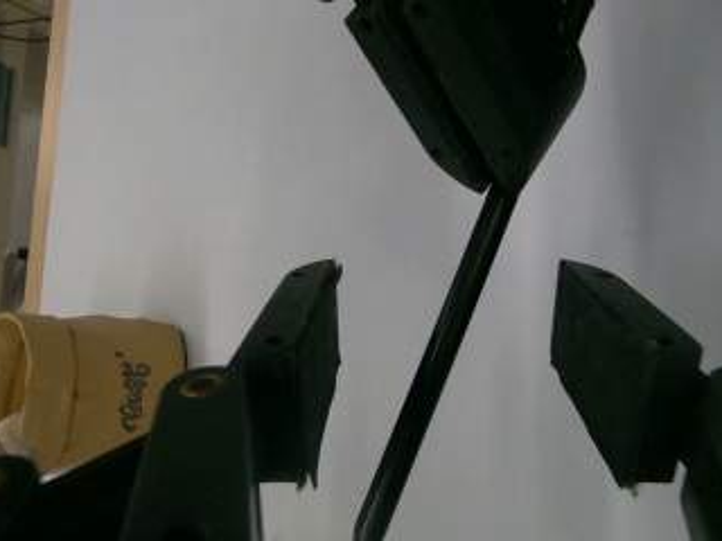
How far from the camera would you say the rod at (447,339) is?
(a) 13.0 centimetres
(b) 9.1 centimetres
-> b
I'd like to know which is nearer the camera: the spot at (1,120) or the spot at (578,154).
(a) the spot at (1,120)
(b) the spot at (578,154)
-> b
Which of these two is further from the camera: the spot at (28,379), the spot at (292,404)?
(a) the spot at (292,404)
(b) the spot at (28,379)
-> b
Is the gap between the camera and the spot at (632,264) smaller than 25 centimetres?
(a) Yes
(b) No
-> a
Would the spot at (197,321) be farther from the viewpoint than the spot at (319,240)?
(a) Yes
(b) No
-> a
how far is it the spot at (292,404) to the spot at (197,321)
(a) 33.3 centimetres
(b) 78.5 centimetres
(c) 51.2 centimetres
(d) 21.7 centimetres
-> d
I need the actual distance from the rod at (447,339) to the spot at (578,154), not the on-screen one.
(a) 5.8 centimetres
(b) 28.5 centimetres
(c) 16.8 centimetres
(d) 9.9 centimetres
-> d
